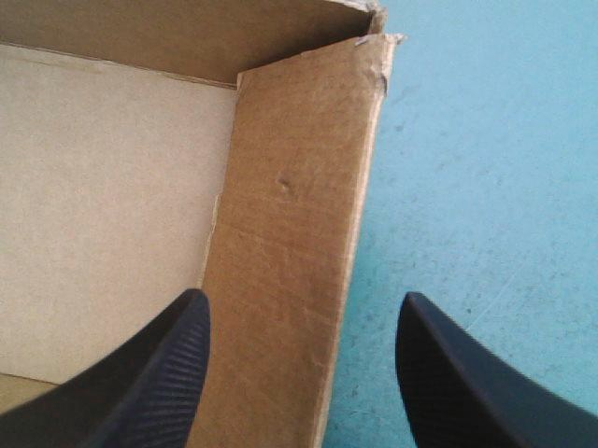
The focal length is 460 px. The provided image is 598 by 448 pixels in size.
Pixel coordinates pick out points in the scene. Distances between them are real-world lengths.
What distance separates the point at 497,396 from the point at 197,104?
218 millimetres

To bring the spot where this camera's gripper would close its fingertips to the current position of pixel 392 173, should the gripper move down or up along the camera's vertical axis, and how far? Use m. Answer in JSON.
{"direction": "up", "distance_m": 0.048}

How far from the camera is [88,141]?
256 millimetres

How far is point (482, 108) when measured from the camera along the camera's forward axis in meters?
0.251

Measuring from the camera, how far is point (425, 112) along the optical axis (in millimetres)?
252

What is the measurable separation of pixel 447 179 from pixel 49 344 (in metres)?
0.233

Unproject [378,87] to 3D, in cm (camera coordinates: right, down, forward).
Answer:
(2.4, -3.4, 13.9)

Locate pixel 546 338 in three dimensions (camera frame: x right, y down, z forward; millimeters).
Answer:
(130, 72, 245)

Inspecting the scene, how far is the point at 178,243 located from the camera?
0.253 metres

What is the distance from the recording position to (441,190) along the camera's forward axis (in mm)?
250

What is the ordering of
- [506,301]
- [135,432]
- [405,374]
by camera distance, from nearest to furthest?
[135,432] → [405,374] → [506,301]

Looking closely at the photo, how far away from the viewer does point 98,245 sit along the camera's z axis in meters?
0.254

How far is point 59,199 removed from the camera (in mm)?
256

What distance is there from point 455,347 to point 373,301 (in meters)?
0.161

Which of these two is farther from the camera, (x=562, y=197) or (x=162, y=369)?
(x=562, y=197)

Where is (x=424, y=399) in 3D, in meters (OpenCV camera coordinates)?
(0.027, 0.042, 0.099)

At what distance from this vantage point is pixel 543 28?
25.0 cm

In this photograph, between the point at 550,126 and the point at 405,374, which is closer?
the point at 405,374

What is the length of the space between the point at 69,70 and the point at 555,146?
0.876ft

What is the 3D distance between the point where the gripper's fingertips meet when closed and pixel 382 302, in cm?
13.6

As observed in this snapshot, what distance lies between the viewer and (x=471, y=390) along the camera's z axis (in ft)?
0.250

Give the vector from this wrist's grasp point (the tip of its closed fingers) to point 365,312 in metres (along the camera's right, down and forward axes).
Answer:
(0.035, 0.027, 0.127)

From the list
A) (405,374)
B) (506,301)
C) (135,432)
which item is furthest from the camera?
(506,301)

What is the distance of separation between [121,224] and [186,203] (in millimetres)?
37

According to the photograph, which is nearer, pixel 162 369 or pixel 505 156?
pixel 162 369

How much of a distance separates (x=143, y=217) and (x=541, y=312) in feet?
0.718

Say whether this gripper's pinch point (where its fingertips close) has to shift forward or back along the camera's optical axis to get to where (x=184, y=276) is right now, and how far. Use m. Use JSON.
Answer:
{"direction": "forward", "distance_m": 0.130}
